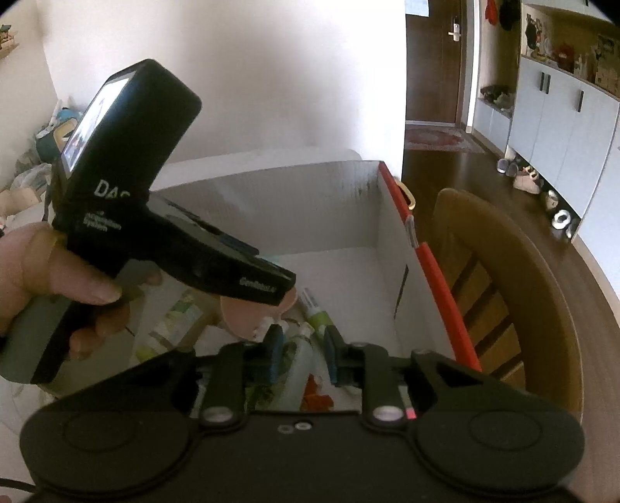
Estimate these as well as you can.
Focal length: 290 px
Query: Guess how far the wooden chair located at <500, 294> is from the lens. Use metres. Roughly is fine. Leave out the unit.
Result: 0.29
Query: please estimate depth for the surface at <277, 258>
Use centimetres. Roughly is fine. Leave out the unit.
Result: 32
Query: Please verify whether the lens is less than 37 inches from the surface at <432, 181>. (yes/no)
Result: no
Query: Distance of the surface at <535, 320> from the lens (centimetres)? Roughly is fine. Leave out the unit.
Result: 22
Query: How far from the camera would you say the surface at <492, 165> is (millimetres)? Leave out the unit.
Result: 1900
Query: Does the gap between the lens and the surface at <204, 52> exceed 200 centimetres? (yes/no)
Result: no
